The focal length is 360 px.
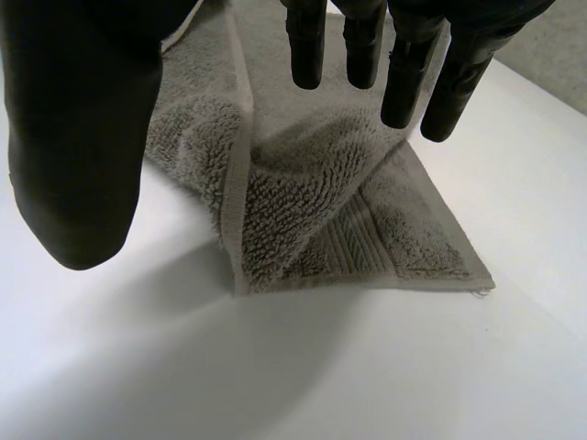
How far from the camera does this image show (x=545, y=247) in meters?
0.343

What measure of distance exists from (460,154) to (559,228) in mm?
122

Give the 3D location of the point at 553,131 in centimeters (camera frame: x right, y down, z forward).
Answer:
(36.2, -11.8, 49.3)

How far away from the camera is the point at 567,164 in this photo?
17.28 inches

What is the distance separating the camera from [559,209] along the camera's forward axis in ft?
1.244

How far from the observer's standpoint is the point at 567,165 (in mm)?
437

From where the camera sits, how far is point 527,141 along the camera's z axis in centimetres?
45.4

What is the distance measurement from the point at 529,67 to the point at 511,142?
11.13 inches

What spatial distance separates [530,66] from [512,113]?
0.197 meters

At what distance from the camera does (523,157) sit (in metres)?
0.425

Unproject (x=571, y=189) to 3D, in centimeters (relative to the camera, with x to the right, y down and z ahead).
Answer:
(32.0, -3.2, 40.7)

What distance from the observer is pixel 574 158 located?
17.90 inches

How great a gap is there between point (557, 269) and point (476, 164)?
0.132m

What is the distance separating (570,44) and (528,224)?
415mm

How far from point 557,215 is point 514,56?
1.305 ft

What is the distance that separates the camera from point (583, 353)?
29.0cm

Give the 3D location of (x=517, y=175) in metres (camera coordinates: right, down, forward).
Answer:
(0.254, -0.046, 0.400)

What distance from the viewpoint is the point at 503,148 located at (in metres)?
0.427
